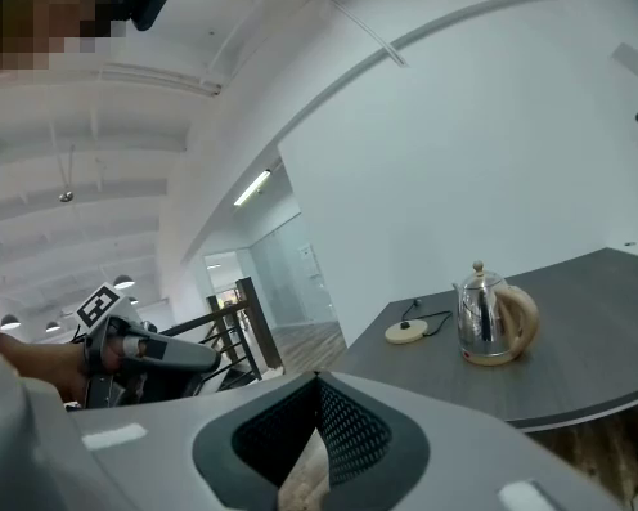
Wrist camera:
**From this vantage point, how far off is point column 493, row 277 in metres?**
0.33 meters

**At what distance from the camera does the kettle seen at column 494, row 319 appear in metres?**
0.31 meters

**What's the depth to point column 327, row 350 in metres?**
2.41 meters

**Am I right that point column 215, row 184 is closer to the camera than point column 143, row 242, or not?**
yes

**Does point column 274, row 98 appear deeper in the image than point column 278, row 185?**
no

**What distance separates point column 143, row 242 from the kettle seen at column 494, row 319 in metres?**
6.76 meters

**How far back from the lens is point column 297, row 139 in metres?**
1.34 meters

